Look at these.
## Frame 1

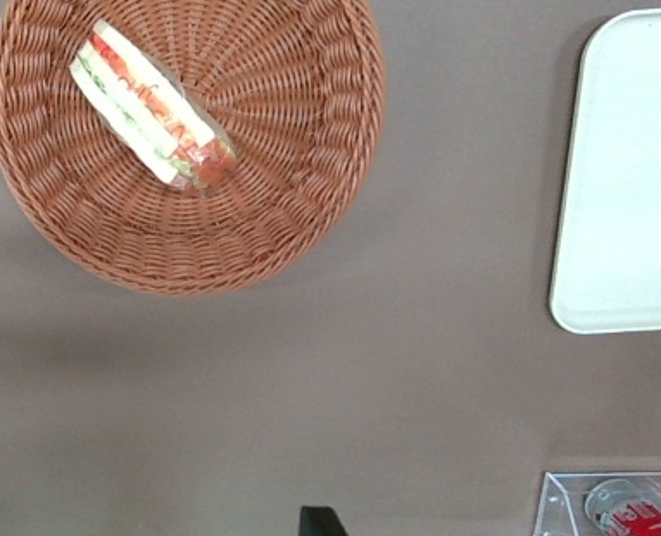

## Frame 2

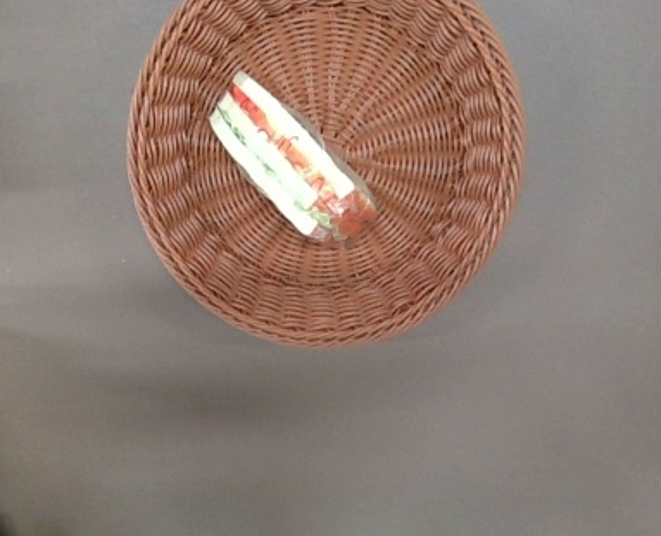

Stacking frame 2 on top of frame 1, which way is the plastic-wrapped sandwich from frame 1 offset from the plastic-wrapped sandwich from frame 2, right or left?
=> left
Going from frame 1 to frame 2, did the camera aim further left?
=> yes
